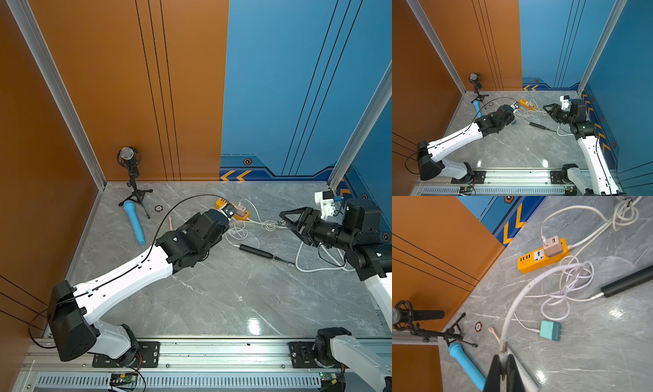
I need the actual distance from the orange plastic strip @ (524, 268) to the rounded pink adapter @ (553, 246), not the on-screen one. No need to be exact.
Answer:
Roughly 12 centimetres
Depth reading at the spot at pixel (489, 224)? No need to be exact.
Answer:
Roughly 46 centimetres
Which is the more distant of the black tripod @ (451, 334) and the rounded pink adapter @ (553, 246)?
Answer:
The black tripod
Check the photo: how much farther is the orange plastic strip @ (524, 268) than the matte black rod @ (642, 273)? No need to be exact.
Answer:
Roughly 14 centimetres
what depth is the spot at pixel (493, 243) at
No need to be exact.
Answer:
Roughly 52 centimetres
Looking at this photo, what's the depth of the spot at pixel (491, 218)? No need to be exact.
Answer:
Roughly 45 centimetres
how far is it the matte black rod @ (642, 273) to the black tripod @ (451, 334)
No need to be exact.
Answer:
Roughly 56 centimetres
